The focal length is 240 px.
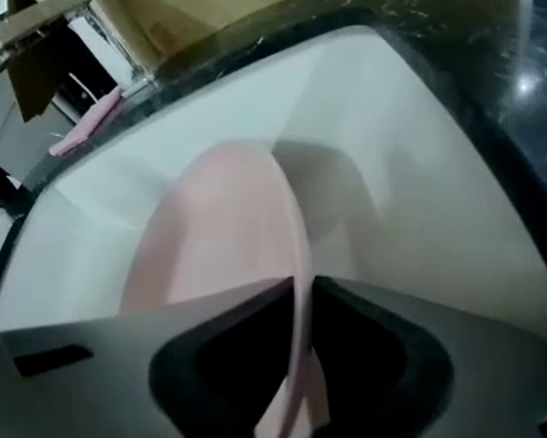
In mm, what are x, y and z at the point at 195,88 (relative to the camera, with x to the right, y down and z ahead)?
(-63, -97, 166)

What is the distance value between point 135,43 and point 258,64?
5.80 inches

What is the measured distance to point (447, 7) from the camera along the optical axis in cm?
6.4

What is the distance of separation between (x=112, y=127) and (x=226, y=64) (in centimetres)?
13.6

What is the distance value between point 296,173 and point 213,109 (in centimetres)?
8.7

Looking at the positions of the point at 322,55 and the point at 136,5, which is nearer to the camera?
the point at 322,55

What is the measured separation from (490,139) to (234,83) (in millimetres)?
165

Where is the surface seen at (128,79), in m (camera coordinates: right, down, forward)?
(-0.153, -0.132, 0.205)

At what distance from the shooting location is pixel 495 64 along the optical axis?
0.044 metres

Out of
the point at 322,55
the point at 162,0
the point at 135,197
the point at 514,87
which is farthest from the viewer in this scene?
the point at 135,197

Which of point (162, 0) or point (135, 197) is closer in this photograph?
point (162, 0)

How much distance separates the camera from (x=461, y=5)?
60 mm

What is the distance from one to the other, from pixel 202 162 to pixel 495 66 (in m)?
0.208

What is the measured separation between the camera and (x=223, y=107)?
0.577 ft

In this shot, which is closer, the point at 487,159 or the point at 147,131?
the point at 487,159

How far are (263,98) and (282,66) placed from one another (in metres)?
0.030

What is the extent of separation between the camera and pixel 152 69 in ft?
0.670

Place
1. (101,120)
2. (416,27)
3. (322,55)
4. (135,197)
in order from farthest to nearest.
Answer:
1. (135,197)
2. (101,120)
3. (322,55)
4. (416,27)

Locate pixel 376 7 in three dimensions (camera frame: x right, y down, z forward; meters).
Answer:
(0.053, -0.114, 0.090)

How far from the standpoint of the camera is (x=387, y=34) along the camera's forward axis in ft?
0.268

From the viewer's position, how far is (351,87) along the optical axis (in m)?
0.134

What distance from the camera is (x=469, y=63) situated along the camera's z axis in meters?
0.049

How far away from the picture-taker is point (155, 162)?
0.228 meters
